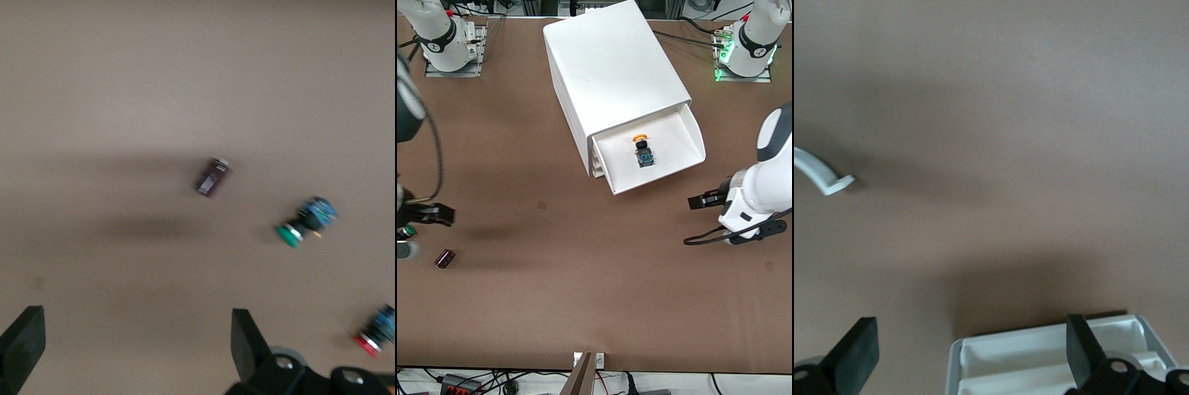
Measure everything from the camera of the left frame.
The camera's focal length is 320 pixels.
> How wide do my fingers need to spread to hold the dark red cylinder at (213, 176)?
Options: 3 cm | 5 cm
3 cm
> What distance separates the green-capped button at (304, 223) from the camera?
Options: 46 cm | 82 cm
46 cm
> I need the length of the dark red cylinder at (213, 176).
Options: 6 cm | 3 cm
6 cm
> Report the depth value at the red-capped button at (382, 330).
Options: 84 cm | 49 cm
49 cm
